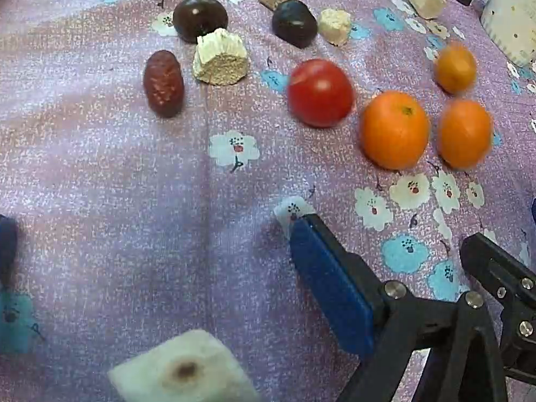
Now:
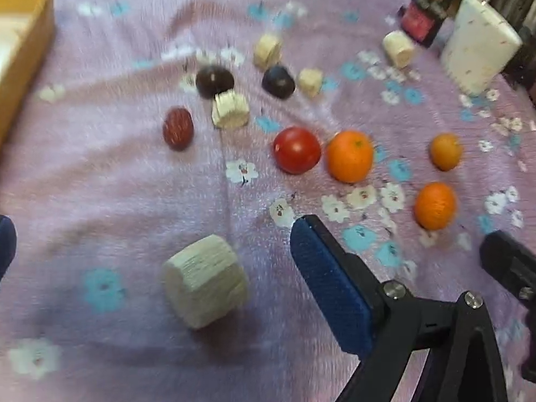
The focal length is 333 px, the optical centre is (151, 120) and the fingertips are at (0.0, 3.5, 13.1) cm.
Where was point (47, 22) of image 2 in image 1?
out of view
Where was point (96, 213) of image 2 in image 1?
[10, 206]
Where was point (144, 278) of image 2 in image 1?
[69, 312]
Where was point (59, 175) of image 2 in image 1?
out of view
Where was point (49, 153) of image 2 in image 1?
out of view
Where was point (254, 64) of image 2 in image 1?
[259, 1]
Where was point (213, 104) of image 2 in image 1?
[195, 49]
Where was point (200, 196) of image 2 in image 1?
[164, 188]
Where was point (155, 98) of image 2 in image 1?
[116, 44]
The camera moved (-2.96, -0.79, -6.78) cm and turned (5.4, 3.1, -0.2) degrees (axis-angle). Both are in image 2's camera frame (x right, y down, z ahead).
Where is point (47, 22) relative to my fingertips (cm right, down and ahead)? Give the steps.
In image 1: out of view, so can't triangulate
Depth ≈ 26.0 cm
Right of the camera ≈ -8.7 cm
Down from the camera ≈ -8.2 cm
Offset = (right, down, depth) - fingertips = (-8.7, -8.2, 26.0) - (0.0, 3.5, 13.1) = (-8.7, -11.7, 12.9) cm
Is that point where the fingertips would close? no
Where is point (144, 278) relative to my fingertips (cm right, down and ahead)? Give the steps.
In image 1: (69, 312)
Lens distortion: too large to triangulate
Depth ≈ 15.4 cm
Right of the camera ≈ -0.3 cm
Down from the camera ≈ 8.0 cm
Offset = (right, down, depth) - fingertips = (-0.3, 8.0, 15.4) - (0.0, 3.5, 13.1) = (-0.3, 4.5, 2.3) cm
Is that point where the fingertips would close? no
